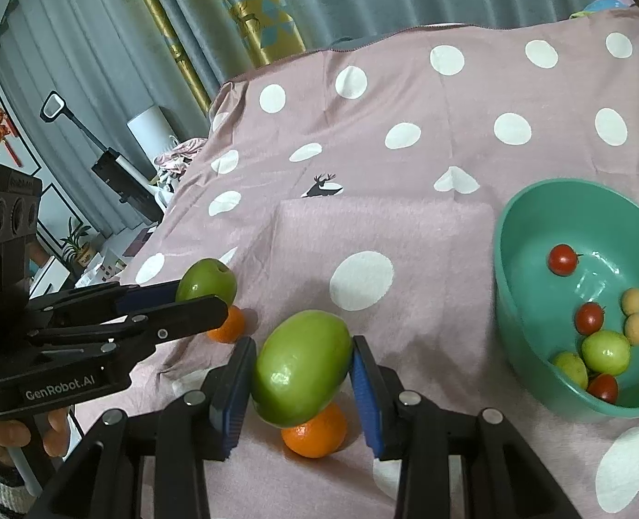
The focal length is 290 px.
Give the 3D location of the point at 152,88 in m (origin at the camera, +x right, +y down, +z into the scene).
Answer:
(-0.770, -0.822, 0.989)

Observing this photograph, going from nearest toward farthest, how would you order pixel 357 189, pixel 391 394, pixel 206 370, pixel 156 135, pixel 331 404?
pixel 391 394
pixel 331 404
pixel 206 370
pixel 357 189
pixel 156 135

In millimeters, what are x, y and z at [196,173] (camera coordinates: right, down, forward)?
(-301, -216, 635)

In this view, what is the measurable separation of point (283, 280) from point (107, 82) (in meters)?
1.57

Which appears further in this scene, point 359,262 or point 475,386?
point 359,262

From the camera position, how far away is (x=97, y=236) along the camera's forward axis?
1.93 m

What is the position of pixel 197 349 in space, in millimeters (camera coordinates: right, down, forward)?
(-135, 99, 285)

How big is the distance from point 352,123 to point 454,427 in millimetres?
574

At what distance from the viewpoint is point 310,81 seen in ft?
1.73

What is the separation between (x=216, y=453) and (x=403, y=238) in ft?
0.90

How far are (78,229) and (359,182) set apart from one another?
2485 millimetres

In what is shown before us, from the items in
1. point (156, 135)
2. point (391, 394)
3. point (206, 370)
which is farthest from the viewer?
point (156, 135)

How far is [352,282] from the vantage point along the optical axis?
292 millimetres

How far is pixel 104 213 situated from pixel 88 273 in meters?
1.39

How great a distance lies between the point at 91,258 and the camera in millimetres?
1740

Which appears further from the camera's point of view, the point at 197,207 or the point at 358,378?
the point at 197,207

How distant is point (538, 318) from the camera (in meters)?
0.19

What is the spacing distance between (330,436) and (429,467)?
0.435 feet

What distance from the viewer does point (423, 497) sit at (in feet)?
0.13

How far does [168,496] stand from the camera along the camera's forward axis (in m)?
0.04

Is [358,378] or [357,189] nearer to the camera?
[358,378]

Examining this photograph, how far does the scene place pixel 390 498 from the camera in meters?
0.12

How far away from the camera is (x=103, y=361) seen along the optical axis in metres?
0.08
